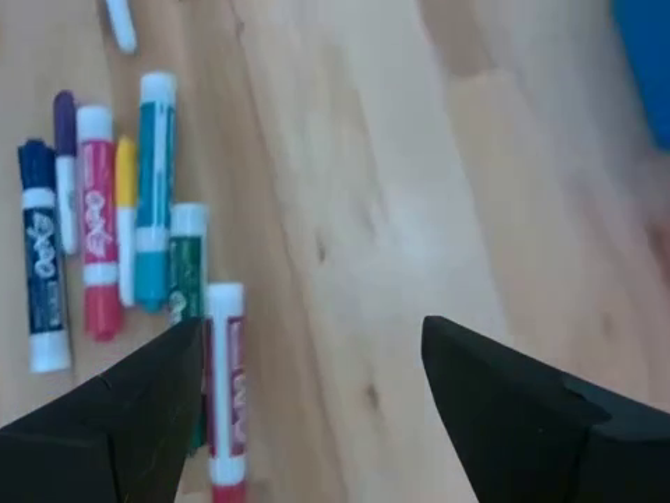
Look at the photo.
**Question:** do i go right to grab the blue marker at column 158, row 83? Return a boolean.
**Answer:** false

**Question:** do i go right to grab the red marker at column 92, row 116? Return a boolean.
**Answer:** false

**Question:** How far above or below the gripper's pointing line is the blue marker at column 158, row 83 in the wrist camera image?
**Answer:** up by 5.6 cm

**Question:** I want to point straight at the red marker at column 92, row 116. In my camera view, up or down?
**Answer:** up

